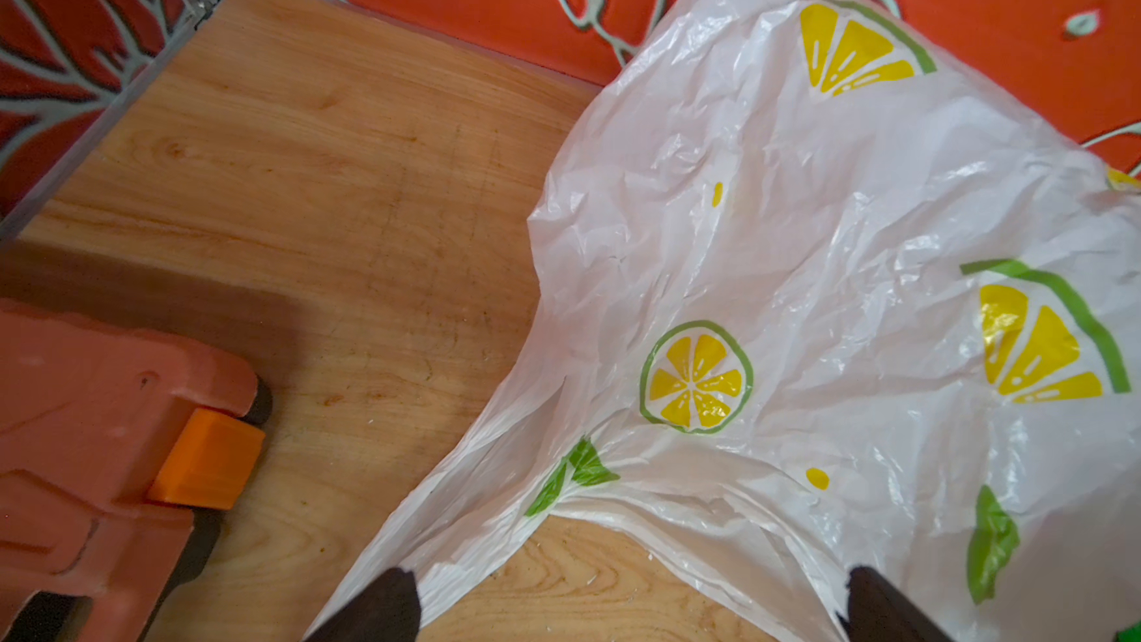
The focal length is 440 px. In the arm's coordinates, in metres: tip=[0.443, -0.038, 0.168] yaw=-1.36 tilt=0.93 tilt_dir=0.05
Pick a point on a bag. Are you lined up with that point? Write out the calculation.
Bag: at (812, 233)
Going straight down, the gripper lands at: (570, 574)
Error right in the image ≈ 0.089 m
Error up in the image ≈ 0.128 m
Image right, in the arm's axes = (cos(yaw), sin(yaw)) = (cos(-1.36), sin(-1.36)) = (0.209, -0.978)
Image up, in the arm's axes = (-sin(yaw), cos(yaw)) = (0.978, 0.209)
Move = error right × image right + error up × image up = 0.089 × (0.209, -0.978) + 0.128 × (0.978, 0.209) = (0.144, -0.060) m
Target = tip + move = (0.443, -0.038) + (0.144, -0.060) = (0.587, -0.098) m
Length of the move = √(0.144² + (-0.060)²) = 0.156 m
Lined up (within 0.02 m)? 0.156 ≥ 0.02, so no
